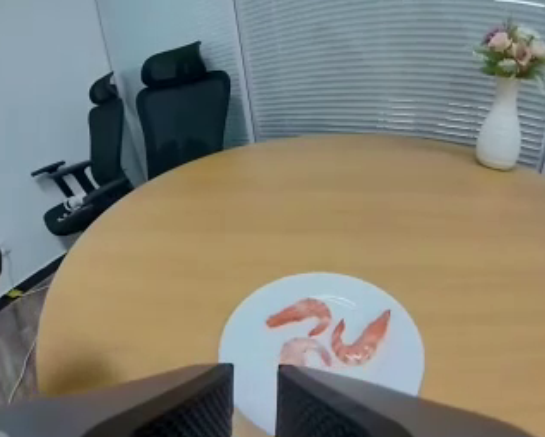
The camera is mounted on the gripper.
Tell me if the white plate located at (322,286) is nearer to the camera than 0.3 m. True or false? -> True
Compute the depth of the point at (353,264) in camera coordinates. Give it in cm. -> 27.3 cm
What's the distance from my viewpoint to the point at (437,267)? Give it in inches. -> 9.9 in
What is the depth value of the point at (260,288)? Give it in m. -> 0.239 m
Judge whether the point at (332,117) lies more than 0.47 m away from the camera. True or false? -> True
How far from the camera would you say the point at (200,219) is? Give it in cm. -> 39.8 cm
